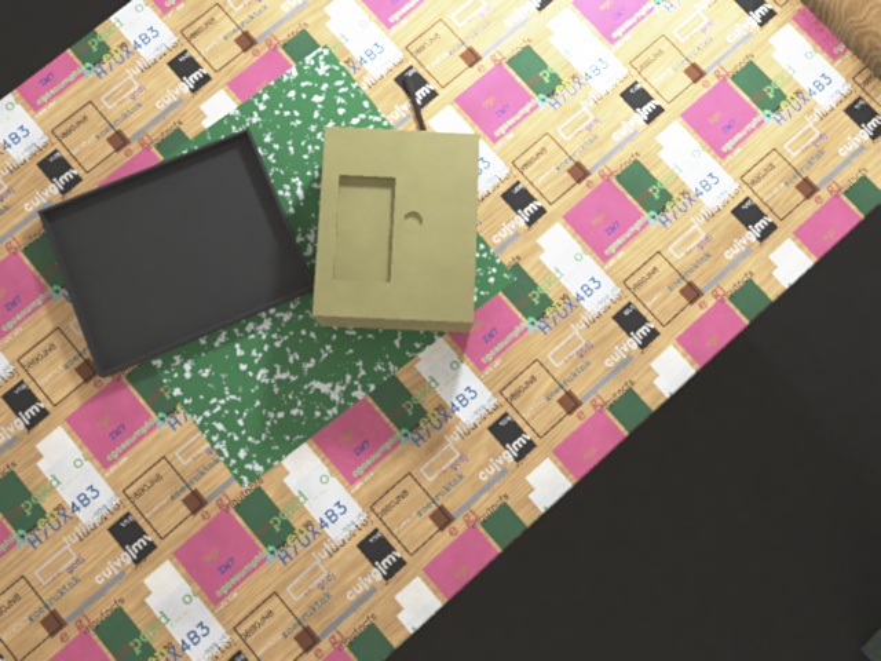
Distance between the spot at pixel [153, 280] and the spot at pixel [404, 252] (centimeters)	26.0
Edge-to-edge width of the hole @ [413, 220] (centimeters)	1.8
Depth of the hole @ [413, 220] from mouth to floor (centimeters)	0.3
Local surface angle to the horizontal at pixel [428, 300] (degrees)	0
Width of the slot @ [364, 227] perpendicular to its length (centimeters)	5.4
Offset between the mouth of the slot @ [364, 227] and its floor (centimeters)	0.6
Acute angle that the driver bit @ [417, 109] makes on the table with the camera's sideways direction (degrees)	73
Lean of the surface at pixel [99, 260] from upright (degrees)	90
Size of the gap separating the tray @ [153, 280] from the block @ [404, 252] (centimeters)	0.6
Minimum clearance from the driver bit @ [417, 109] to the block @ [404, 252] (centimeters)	1.3
